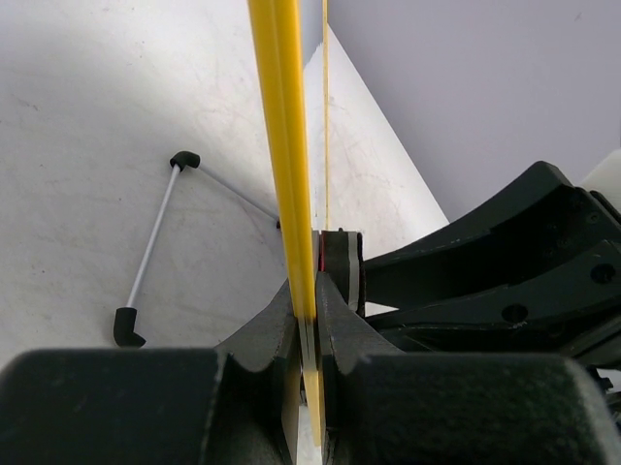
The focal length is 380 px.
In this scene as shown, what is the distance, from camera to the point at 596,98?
0.646 meters

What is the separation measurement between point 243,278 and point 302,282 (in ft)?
0.703

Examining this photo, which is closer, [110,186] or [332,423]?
[332,423]

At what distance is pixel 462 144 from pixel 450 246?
0.658 metres

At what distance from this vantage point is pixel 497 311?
0.497 feet

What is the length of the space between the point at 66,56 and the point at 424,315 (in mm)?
286

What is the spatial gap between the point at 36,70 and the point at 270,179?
0.199 meters

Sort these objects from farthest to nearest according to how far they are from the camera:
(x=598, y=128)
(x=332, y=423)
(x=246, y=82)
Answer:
1. (x=598, y=128)
2. (x=246, y=82)
3. (x=332, y=423)

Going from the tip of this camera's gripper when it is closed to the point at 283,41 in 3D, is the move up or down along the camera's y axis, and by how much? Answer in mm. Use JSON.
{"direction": "up", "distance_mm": 42}

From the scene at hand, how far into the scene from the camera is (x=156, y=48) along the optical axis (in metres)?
0.333

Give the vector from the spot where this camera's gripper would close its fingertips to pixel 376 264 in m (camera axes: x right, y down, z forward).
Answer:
(0.034, -0.004, 0.042)

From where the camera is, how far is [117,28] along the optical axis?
30.7cm

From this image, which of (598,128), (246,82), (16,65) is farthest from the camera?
(598,128)

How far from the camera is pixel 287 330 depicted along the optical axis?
91mm

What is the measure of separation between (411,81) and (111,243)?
702 mm

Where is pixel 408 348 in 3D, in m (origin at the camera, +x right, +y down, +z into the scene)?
(0.043, 0.050, 0.172)

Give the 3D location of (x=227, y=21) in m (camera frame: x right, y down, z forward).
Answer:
(-0.102, -0.259, 0.450)

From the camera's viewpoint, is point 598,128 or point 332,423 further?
point 598,128

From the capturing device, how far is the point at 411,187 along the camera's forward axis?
69.5 cm

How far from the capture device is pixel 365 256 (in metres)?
0.457

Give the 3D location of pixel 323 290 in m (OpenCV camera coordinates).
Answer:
(0.003, 0.017, 0.124)

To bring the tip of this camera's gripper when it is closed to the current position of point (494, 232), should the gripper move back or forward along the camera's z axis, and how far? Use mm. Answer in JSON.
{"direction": "forward", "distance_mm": 27}

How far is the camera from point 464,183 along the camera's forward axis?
2.592 ft

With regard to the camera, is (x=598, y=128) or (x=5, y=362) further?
(x=598, y=128)

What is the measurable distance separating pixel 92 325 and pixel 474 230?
0.661 ft

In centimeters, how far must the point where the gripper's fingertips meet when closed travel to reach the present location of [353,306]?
2.4

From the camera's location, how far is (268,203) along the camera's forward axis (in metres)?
0.359
